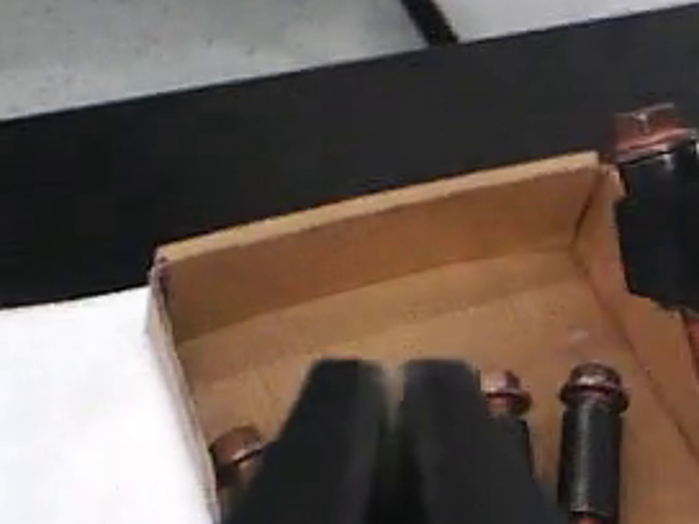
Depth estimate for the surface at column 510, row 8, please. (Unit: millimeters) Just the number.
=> 1306
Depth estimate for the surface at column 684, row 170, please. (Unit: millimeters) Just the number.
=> 259
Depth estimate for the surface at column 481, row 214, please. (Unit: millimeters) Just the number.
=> 403
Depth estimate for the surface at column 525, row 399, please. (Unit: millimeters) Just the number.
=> 381
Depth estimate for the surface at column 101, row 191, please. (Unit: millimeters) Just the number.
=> 407
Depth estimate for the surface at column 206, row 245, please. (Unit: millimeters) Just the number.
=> 356
